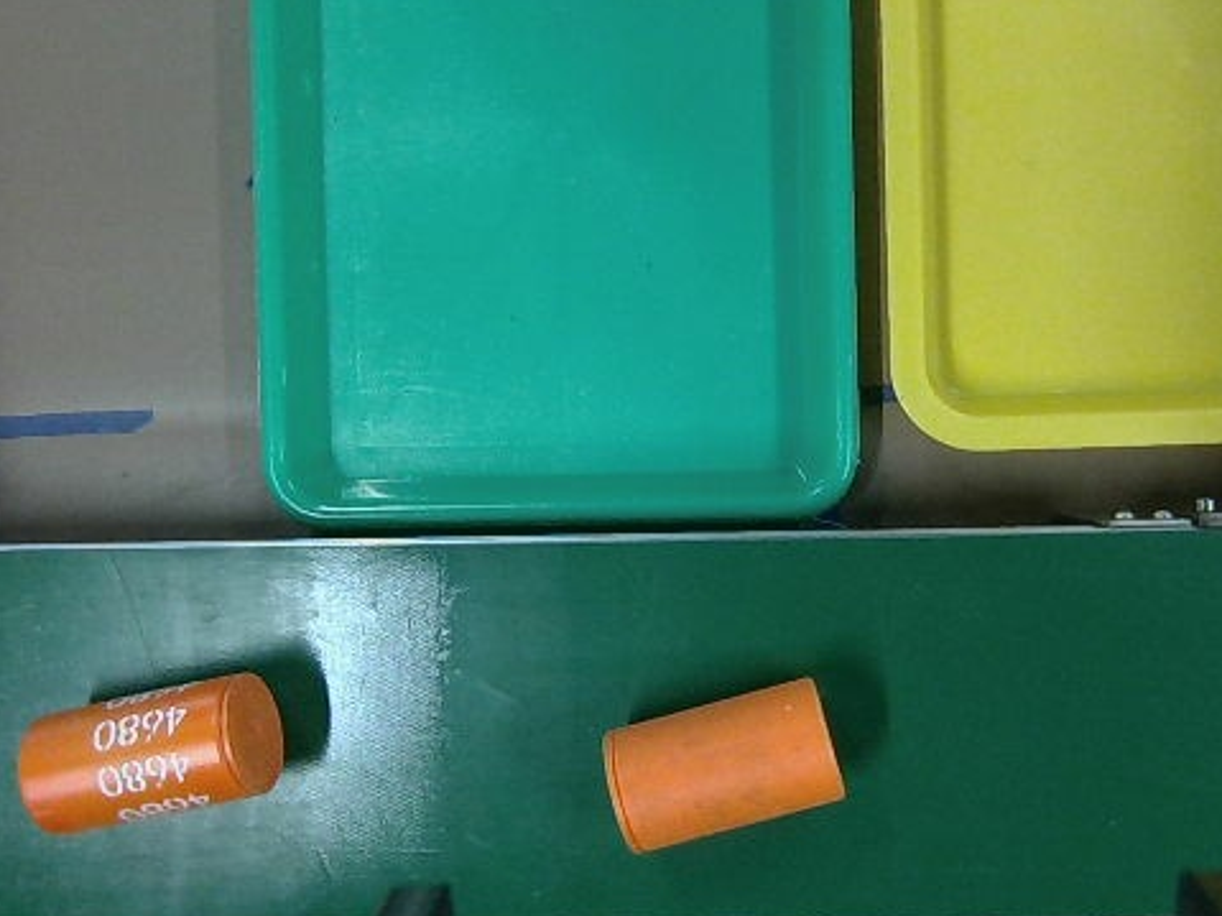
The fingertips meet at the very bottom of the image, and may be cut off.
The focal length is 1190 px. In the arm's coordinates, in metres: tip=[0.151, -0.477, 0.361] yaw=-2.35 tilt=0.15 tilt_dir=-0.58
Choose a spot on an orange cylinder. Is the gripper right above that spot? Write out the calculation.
Orange cylinder: at (200, 743)
Going straight down, the gripper lands at: (778, 653)
Error right in the picture ≈ -0.214 m
Error up in the picture ≈ -0.026 m
Picture right, in the arm's axes = (cos(yaw), sin(yaw)) = (cos(-2.35), sin(-2.35)) = (-0.703, -0.711)
Picture up, in the arm's axes = (-sin(yaw), cos(yaw)) = (0.711, -0.703)
Move = error right * picture right + error up * picture up = -0.214 * (-0.703, -0.711) + (-0.026) * (0.711, -0.703) = (0.132, 0.170) m
Goal = tip + move = (0.151, -0.477) + (0.132, 0.170) = (0.283, -0.307) m
Distance to move = sqrt(0.132^2 + 0.170^2) = 0.215 m
Lined up (within 0.02 m)? 0.215 >= 0.02, so no
